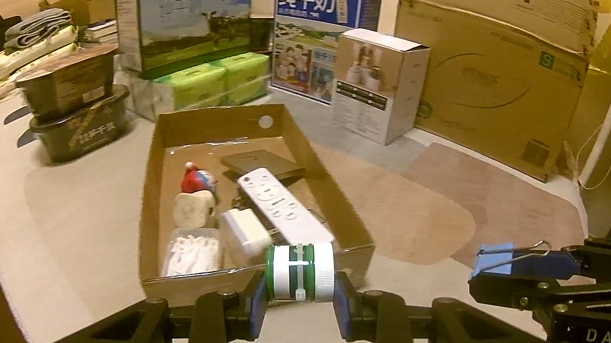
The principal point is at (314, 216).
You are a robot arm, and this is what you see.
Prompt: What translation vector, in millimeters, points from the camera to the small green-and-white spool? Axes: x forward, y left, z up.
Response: 136, 1, -31

